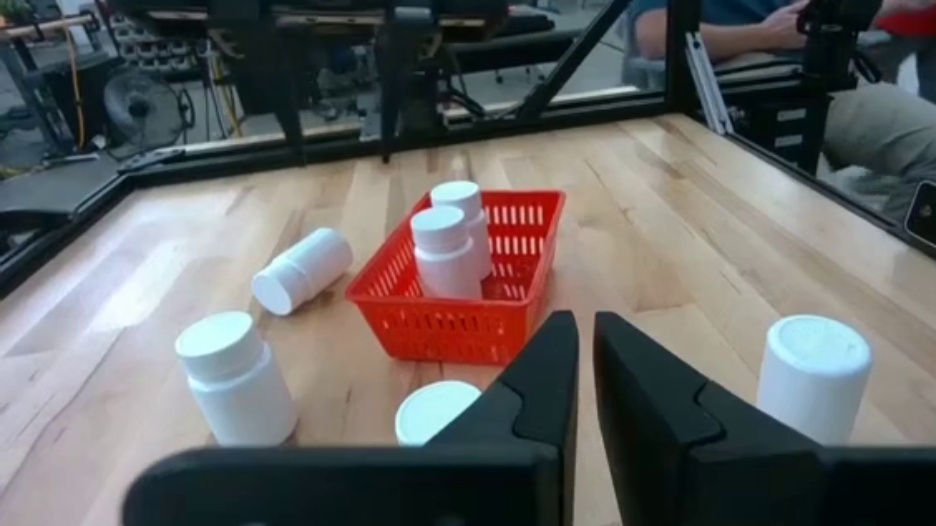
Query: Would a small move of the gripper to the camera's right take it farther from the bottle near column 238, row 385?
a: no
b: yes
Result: b
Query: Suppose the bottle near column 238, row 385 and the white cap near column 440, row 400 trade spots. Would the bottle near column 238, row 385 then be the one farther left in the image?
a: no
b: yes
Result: a
